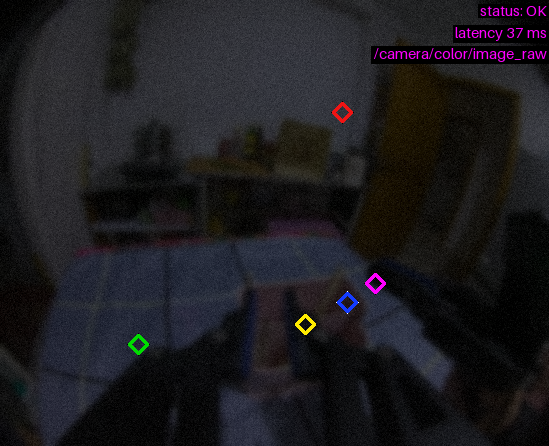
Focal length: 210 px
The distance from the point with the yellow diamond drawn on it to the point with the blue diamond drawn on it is 20 centimeters.
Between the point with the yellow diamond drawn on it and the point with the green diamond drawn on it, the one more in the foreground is the point with the yellow diamond drawn on it.
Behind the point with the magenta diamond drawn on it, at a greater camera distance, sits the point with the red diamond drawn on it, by 124 centimeters.
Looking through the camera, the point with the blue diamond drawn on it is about 26 centimeters away.
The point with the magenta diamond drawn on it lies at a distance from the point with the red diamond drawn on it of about 169 centimeters.
